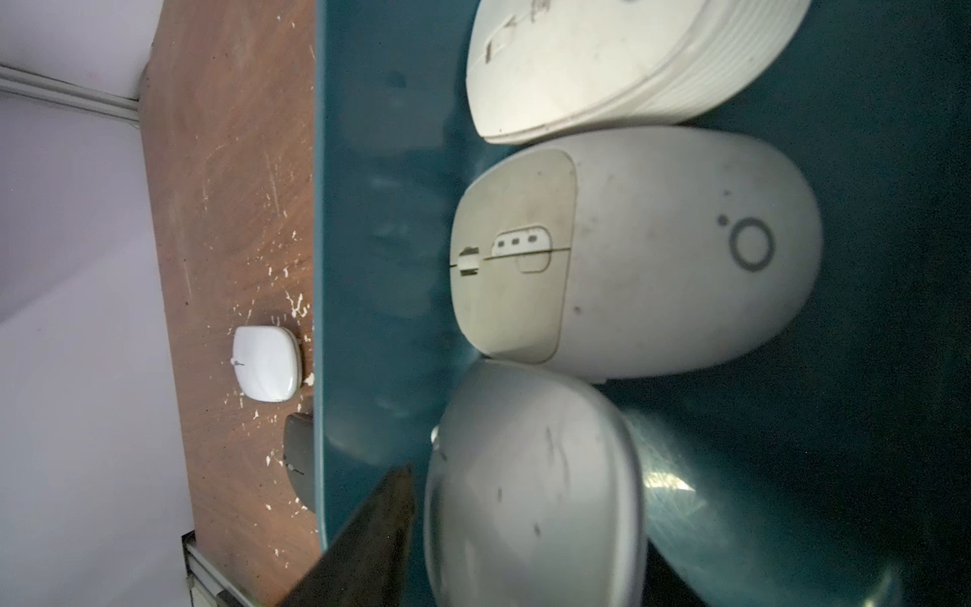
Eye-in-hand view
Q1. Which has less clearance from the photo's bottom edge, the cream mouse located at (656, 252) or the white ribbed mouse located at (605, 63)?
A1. the cream mouse

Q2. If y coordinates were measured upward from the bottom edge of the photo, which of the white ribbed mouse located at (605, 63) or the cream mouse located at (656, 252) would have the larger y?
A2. the white ribbed mouse

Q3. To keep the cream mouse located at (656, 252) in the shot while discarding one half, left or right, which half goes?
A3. left

